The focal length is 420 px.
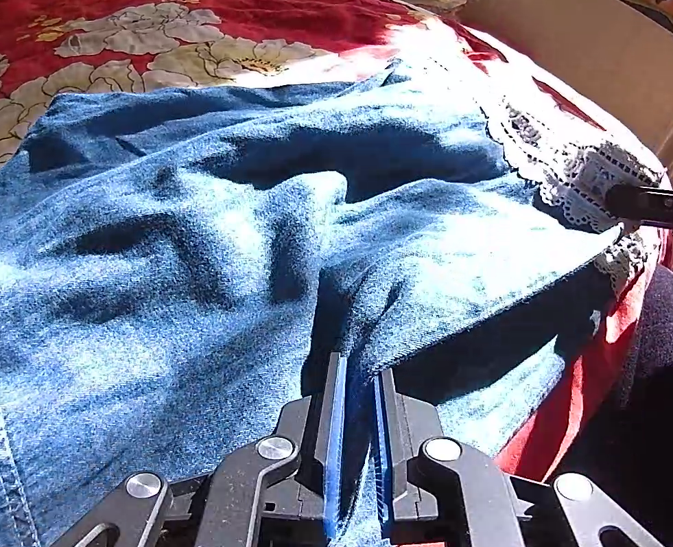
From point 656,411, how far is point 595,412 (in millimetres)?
45

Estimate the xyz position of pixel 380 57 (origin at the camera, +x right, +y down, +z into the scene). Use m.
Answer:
(0.036, -0.182, 0.323)

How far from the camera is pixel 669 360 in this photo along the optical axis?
0.616ft

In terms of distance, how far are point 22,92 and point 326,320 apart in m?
0.265

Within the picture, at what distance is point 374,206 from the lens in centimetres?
17.7

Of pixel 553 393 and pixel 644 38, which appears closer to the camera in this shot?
pixel 553 393

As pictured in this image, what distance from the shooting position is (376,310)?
12.7 cm

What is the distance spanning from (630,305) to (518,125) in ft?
0.437

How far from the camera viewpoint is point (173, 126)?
178 mm

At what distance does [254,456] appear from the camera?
76 millimetres

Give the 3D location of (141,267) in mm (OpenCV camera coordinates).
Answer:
(-64, -2, 129)

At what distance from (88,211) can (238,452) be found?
0.349ft

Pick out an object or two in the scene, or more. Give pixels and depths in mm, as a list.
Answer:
- pants (165, 239): 134 mm

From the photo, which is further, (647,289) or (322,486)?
(647,289)

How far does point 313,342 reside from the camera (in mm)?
129

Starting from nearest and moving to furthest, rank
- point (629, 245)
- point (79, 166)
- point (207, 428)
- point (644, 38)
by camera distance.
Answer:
point (207, 428), point (79, 166), point (629, 245), point (644, 38)

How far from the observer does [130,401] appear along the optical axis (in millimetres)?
109

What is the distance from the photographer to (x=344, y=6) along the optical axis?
0.391m
